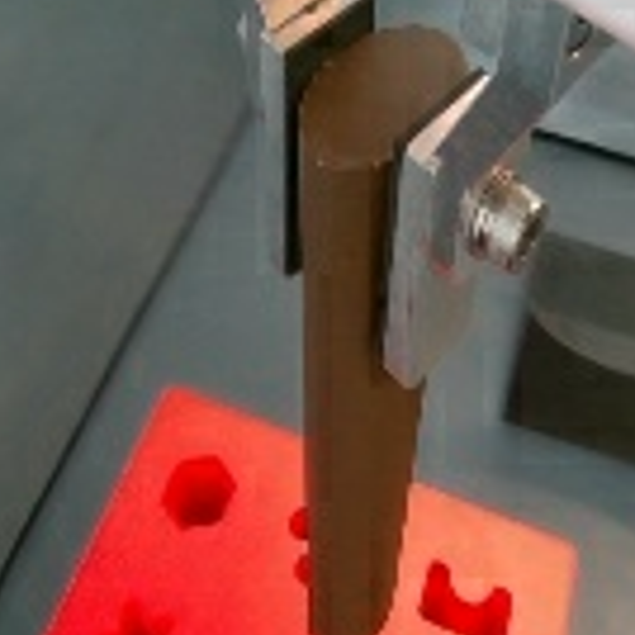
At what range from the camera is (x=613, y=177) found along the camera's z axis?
603mm

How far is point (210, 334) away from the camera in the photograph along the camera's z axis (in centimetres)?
50.8

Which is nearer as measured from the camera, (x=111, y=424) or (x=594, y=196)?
(x=111, y=424)

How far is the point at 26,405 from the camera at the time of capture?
1.426 feet

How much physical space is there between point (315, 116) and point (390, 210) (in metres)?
0.017

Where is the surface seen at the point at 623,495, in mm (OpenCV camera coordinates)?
(185, 81, 442)

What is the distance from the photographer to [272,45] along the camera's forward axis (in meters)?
0.125

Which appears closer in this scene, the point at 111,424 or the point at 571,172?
the point at 111,424

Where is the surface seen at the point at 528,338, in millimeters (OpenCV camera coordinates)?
(122, 10, 430)

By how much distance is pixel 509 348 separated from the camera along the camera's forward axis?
506 mm

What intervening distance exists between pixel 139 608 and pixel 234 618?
0.046 m

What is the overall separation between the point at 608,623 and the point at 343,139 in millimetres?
349

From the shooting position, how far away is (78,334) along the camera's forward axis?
0.471 meters

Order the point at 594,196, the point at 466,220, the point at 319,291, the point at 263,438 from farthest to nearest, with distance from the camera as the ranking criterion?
the point at 594,196, the point at 263,438, the point at 319,291, the point at 466,220

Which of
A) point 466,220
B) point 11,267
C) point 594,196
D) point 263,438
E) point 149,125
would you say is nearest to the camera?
point 466,220

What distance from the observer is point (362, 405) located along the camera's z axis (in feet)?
0.504

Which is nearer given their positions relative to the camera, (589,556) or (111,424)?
(589,556)

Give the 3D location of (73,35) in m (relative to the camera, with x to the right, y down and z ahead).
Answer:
(-0.161, -0.139, 0.509)

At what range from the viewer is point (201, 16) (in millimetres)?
612

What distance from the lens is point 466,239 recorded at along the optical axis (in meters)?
0.112

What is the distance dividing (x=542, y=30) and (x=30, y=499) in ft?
1.291

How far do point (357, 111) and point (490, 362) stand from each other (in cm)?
39.2

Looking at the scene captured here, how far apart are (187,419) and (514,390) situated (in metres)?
0.199
